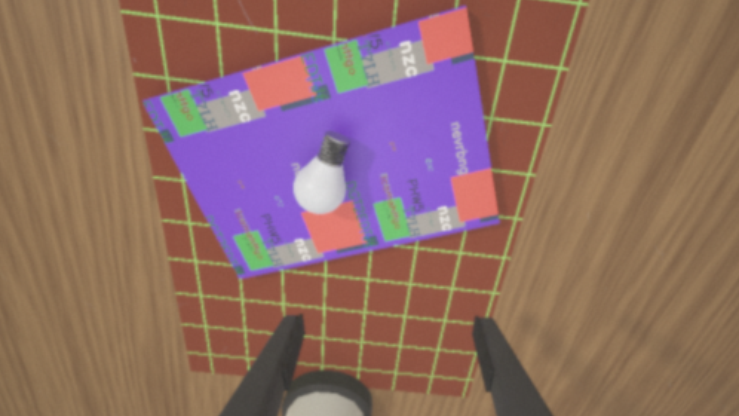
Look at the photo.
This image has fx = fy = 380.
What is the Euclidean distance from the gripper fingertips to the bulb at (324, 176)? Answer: 4.8 inches.
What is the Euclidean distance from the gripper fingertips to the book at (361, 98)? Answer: 6.0 inches.
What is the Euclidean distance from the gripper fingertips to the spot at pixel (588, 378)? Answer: 12.6 inches.
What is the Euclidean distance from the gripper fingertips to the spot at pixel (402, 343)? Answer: 9.0 inches.
